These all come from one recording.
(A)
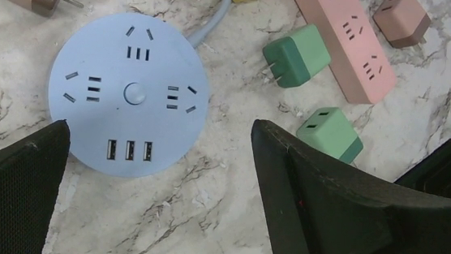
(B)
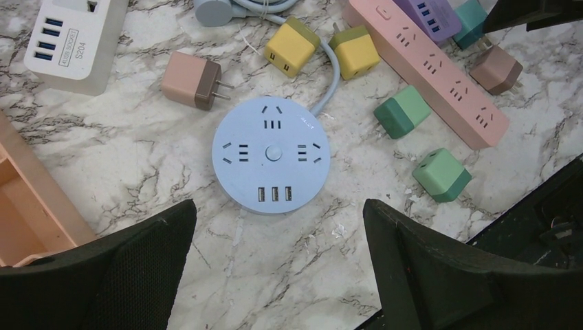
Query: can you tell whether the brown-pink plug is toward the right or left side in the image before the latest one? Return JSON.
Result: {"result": "right"}
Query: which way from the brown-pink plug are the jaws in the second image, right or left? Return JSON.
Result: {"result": "right"}
